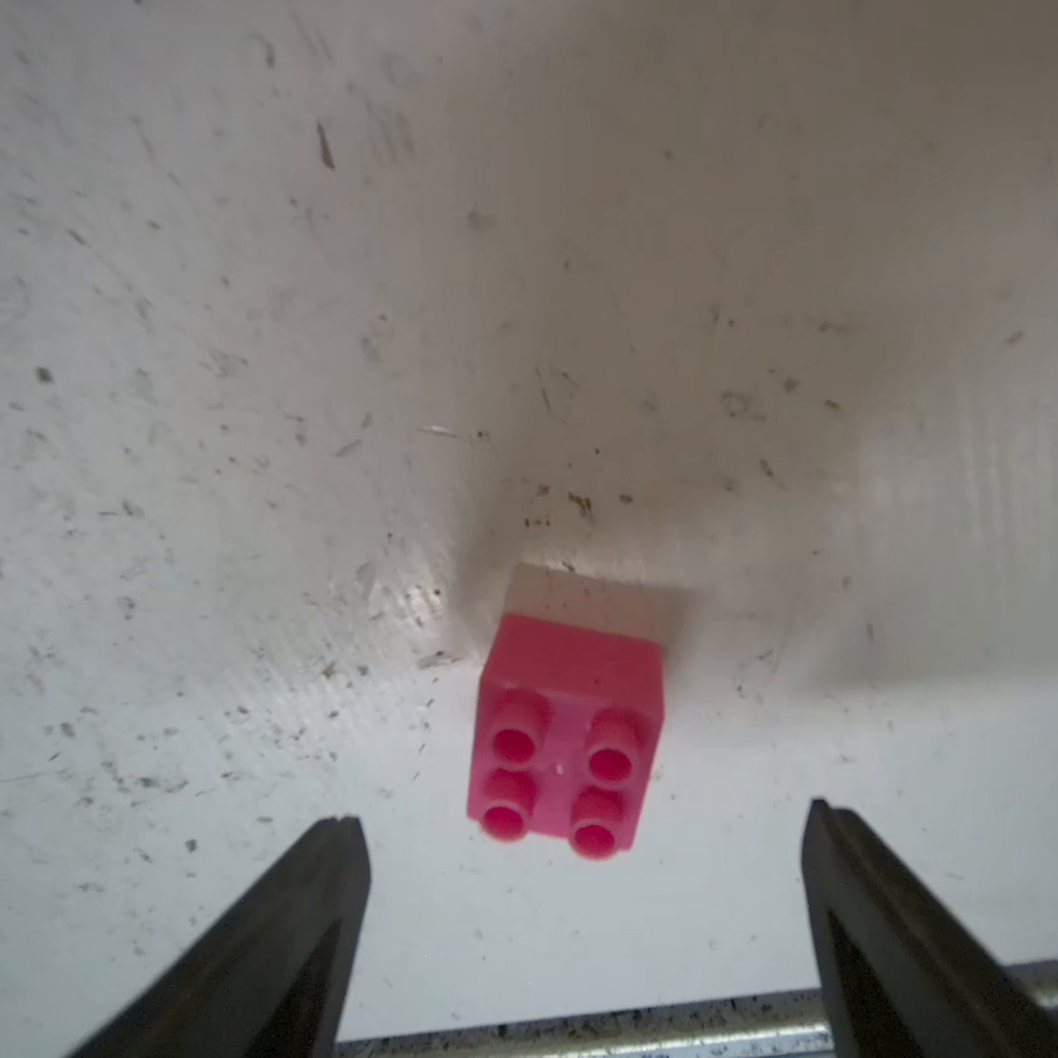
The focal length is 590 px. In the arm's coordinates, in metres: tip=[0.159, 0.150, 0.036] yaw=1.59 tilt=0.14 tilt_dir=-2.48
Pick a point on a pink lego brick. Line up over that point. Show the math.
Pink lego brick: at (563, 742)
Where the gripper would land: (583, 803)
Offset right in the image ~ -0.004 m
Offset up in the image ~ 0.009 m
Image right, in the arm's axes = (cos(yaw), sin(yaw)) = (cos(1.59), sin(1.59)) = (-0.019, 1.000)
Image up, in the arm's axes = (-sin(yaw), cos(yaw)) = (-1.000, -0.019)
Move = offset right * image right + offset up * image up = -0.004 * (-0.019, 1.000) + 0.009 * (-1.000, -0.019) = (-0.009, -0.004) m
New position = tip + move = (0.159, 0.150) + (-0.009, -0.004) = (0.150, 0.146) m
Distance to move = sqrt((-0.009)**2 + (-0.004)**2) = 0.010 m
Lined up to begin with (within 0.02 m)? 0.010 < 0.02, so yes
